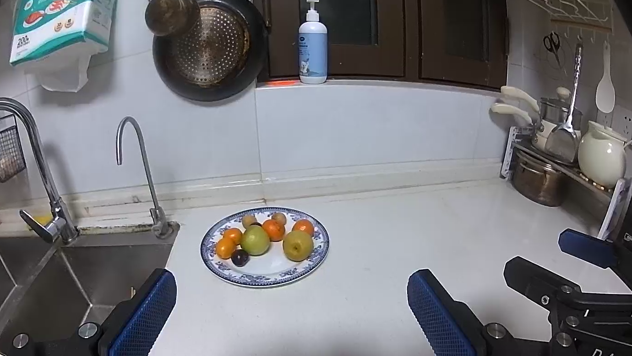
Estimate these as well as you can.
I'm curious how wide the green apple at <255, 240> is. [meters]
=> 0.046m
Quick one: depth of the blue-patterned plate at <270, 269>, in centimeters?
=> 42.3cm
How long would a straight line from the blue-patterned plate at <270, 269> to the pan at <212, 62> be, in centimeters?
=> 37.6cm
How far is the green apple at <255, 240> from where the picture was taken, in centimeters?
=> 44.1cm
